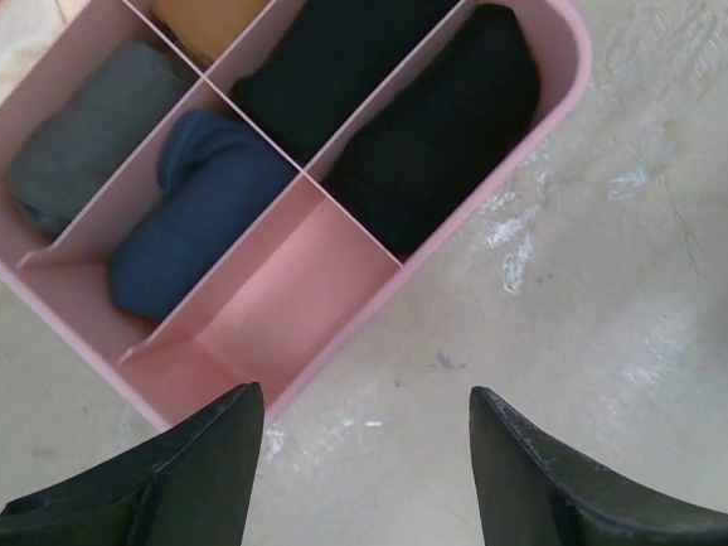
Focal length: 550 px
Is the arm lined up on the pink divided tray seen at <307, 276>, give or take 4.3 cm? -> nope
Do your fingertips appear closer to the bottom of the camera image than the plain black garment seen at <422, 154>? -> yep
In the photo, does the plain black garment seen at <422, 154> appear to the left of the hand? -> nope
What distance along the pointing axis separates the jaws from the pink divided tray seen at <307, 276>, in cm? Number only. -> 13.4
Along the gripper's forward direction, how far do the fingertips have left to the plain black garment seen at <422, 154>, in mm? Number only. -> 129
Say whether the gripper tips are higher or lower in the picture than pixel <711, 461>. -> higher
